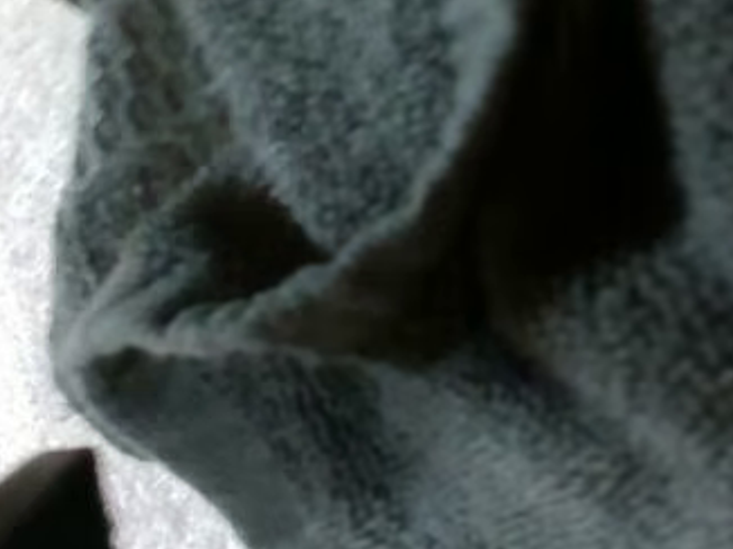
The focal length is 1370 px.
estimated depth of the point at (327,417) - 17.9 centimetres
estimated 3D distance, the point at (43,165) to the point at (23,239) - 1.8 centimetres
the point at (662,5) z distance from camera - 12.2 centimetres
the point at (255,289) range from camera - 15.1 centimetres
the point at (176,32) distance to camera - 17.7 centimetres
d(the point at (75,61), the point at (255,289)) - 11.8 centimetres
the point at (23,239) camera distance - 27.8 centimetres
